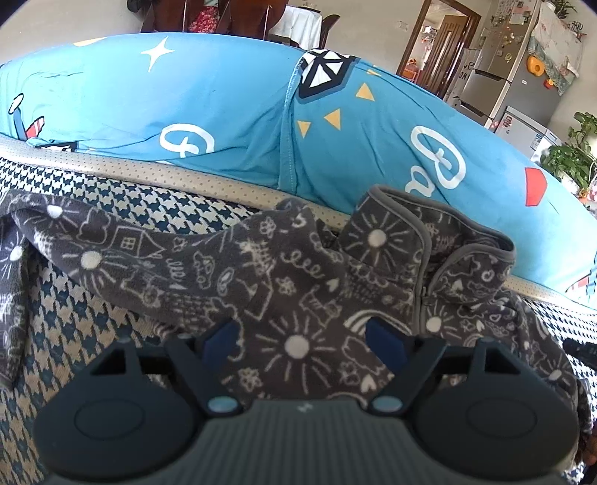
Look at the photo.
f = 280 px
Of the cushion at [224, 111] and the garment at [299, 284], the more remote from the camera is the cushion.
The surface at [149, 44] lies at roughly 23.2 cm from the camera.
The actual distance between the garment at [299, 284] and the surface at [344, 232] is close to 6.4 cm.
Out of the surface at [440, 60] and the surface at [267, 116], the one further from the camera is the surface at [440, 60].
